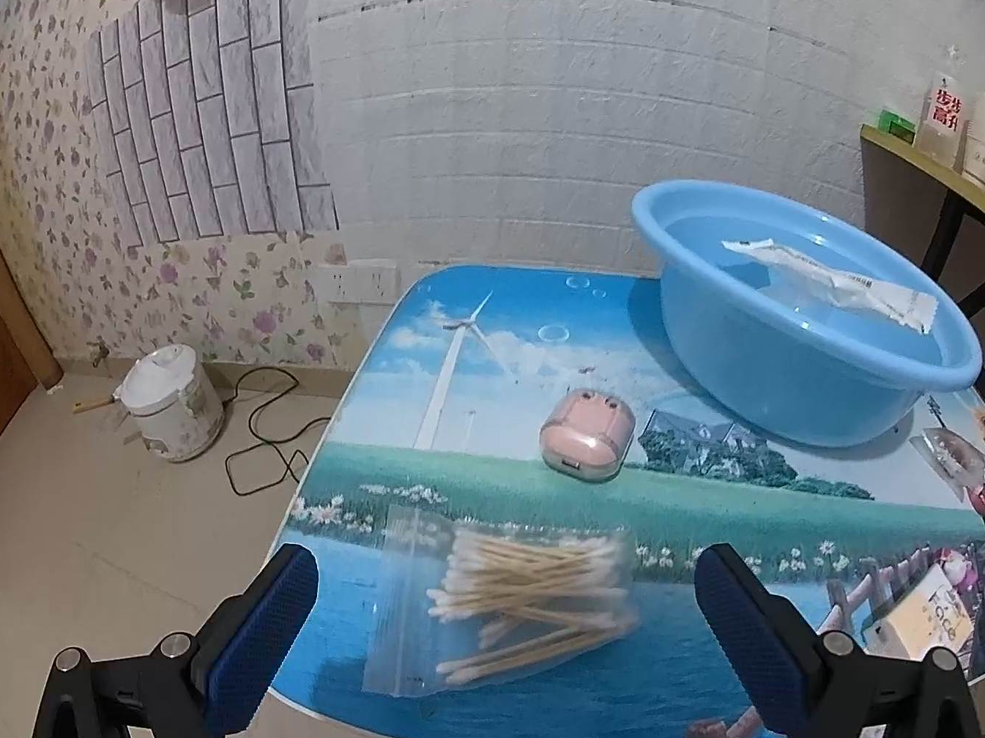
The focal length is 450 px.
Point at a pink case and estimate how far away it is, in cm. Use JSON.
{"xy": [585, 438], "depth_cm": 20.4}
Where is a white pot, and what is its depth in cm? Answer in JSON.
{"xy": [170, 398], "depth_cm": 79.0}
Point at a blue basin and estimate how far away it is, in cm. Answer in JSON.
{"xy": [821, 375], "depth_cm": 17.6}
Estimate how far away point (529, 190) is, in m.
0.656
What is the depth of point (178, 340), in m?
1.013
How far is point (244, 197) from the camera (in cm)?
70.1
